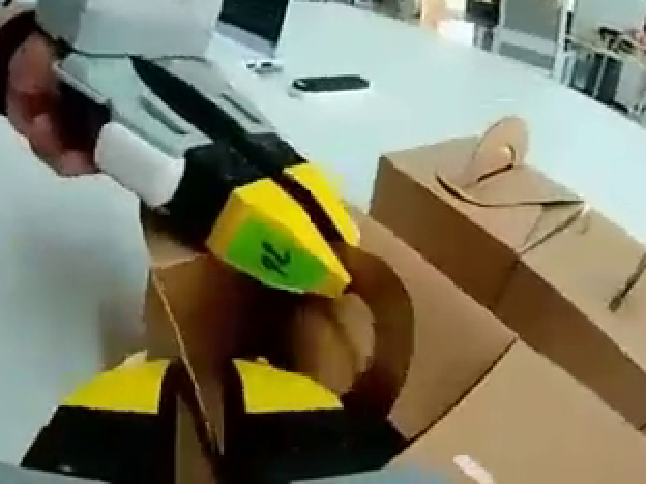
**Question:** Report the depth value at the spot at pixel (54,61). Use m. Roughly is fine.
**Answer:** 0.15 metres

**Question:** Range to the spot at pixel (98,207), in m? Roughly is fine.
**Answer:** 0.29 metres

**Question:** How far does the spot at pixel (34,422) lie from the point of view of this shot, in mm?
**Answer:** 153 millimetres

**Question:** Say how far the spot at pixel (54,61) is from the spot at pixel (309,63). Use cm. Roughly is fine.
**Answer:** 58 centimetres

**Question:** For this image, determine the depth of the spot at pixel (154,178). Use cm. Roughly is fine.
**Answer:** 13 centimetres

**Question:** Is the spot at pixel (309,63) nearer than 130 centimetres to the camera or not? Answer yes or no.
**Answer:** yes

